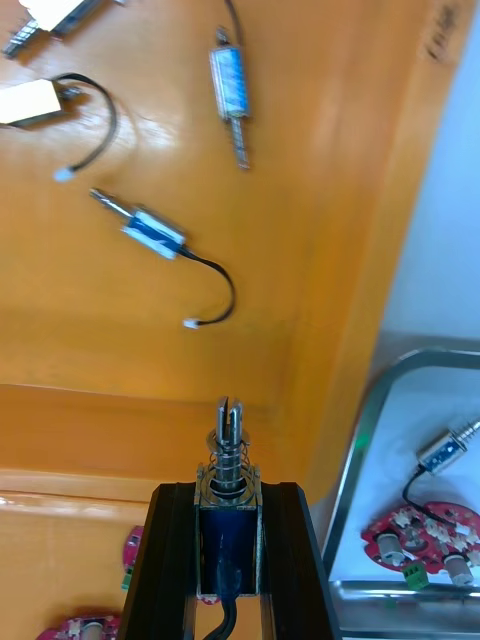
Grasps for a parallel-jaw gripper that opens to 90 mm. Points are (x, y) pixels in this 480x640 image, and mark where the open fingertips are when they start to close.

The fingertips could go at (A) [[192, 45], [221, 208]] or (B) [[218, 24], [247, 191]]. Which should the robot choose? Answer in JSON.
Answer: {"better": "B", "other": "slips"}

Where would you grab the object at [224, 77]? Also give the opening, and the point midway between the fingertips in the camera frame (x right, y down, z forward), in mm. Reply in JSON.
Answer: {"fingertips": [[199, 121], [268, 107]], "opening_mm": 35, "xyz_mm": [2, -98, 194]}

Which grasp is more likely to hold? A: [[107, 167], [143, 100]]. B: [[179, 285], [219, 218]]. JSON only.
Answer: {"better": "B", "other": "misses"}

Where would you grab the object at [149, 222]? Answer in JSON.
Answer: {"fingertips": [[141, 258], [174, 200]]}

